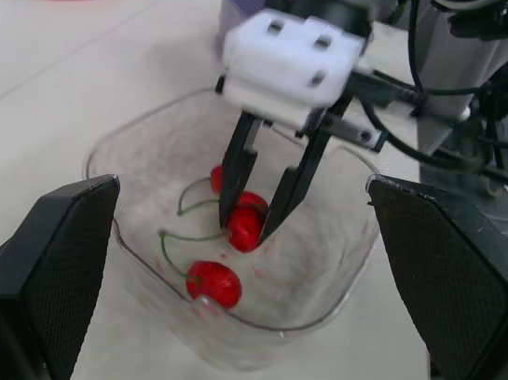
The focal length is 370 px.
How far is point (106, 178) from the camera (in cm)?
9.4
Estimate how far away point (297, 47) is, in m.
0.134
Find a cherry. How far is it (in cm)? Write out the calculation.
Position in the image: (211, 279)
Endpoints: (187, 275), (242, 291)
Span in pixels = √((242 − 187)² + (291 − 275)²) = 57 px
Real span ≈ 3.3 cm
Depth = focal length × real span / span in pixels = 370 × 3.3 / 57 = 21.4 cm
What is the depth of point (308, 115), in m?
0.139
